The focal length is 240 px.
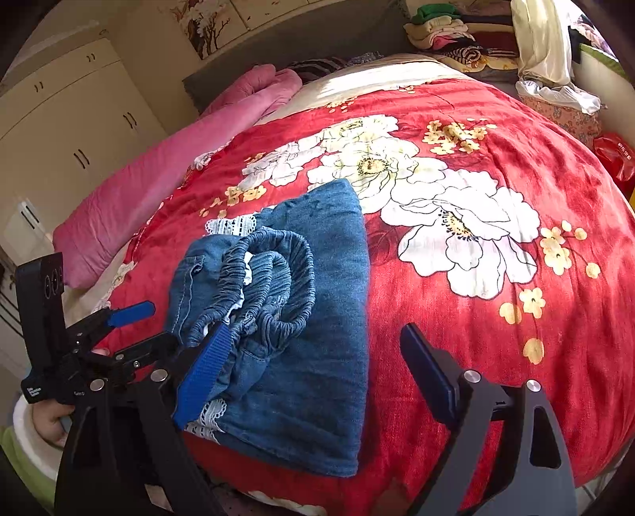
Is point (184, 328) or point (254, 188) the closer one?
point (184, 328)

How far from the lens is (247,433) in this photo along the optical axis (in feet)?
0.428

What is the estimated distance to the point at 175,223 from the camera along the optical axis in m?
0.434

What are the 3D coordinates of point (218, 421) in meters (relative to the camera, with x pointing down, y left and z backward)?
(0.116, 0.070, -0.138)

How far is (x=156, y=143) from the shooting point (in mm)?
2271

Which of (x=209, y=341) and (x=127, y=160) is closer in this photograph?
(x=209, y=341)

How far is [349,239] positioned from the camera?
0.190m

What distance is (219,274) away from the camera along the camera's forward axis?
17.5cm

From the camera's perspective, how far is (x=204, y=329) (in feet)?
0.489

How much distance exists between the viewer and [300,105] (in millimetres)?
787

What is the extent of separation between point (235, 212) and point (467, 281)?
1.016 feet

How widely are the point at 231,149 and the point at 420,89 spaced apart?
54.2 centimetres

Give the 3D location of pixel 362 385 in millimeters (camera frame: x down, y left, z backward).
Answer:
(72, -27, -127)

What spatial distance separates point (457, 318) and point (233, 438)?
17.5cm

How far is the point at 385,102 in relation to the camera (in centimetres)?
43.3

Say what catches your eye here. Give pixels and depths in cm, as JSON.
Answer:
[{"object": "pink quilt", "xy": [166, 174], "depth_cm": 64.7}]

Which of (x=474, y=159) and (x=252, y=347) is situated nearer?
(x=252, y=347)

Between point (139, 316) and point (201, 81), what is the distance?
8.340ft
